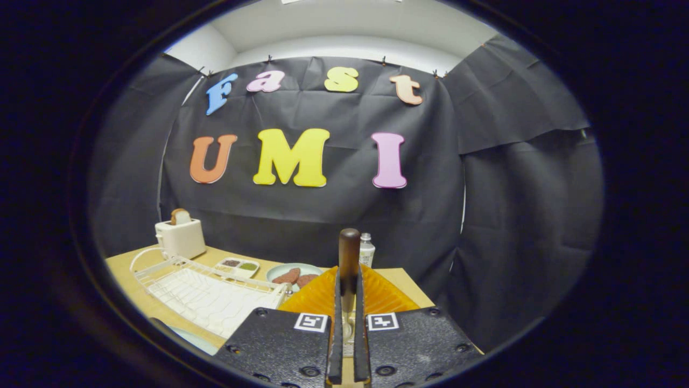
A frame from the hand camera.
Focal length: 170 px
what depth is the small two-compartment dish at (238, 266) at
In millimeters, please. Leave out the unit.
490
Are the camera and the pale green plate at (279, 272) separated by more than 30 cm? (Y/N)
Y
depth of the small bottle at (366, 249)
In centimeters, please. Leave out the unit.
43.7
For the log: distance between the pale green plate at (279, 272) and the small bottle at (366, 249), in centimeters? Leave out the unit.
32.5
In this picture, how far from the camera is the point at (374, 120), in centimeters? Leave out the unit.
75.0
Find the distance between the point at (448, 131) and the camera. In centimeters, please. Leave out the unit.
75.6
